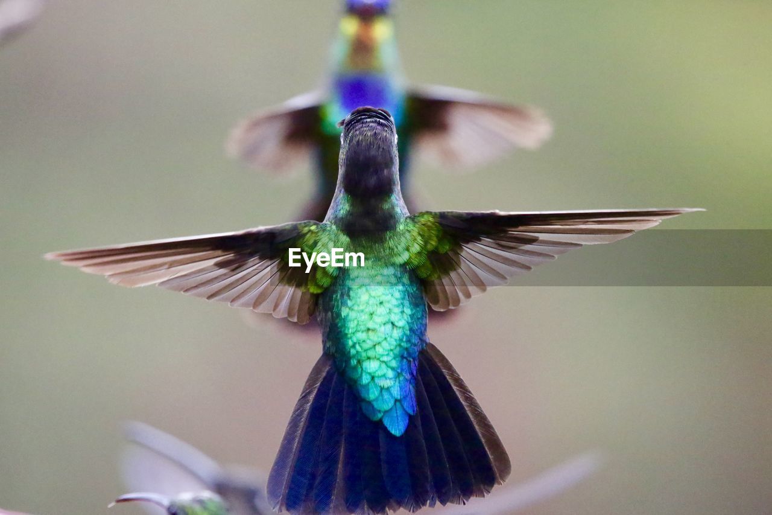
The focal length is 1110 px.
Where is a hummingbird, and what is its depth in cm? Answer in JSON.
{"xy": [371, 325], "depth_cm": 25.6}
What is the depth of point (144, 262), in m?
0.220
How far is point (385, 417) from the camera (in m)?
0.248
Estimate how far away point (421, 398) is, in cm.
25.0
